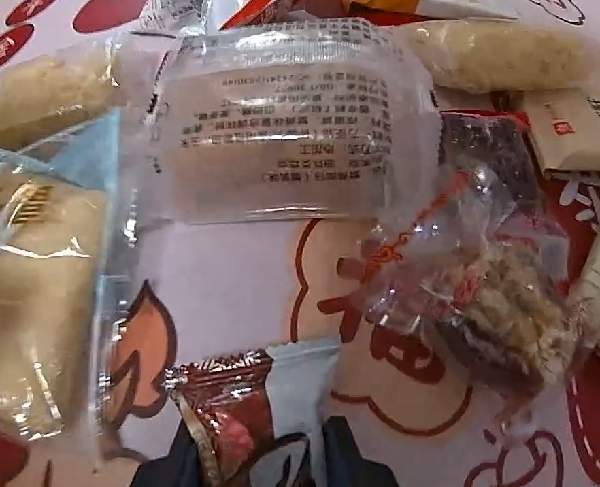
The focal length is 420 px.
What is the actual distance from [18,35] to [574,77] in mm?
369

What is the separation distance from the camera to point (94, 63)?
16.9 centimetres

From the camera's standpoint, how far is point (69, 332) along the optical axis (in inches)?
4.61

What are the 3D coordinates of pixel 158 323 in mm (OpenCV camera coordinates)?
(-50, 28, 140)

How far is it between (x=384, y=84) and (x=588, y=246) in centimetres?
11.8

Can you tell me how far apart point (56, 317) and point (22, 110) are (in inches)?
4.34

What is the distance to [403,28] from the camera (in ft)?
0.590

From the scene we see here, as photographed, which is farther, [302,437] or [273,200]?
[273,200]

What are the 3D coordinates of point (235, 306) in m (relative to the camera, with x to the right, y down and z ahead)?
(-0.022, 0.022, 0.143)

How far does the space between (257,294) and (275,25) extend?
0.344 ft

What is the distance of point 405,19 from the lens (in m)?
0.227

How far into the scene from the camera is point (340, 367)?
13.4 cm

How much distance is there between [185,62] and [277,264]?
0.281ft

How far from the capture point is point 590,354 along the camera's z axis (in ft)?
0.447

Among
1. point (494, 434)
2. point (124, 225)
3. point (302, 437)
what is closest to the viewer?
point (302, 437)

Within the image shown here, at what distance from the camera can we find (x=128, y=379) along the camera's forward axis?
130mm

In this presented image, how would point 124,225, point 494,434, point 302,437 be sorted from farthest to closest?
point 124,225
point 494,434
point 302,437

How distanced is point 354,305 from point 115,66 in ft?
0.500

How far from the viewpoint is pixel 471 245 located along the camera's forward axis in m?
0.124

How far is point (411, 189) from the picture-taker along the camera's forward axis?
13.5cm

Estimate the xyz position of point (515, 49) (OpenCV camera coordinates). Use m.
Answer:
(0.097, -0.092, 0.156)

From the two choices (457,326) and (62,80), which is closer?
(457,326)

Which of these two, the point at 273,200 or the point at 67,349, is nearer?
the point at 67,349
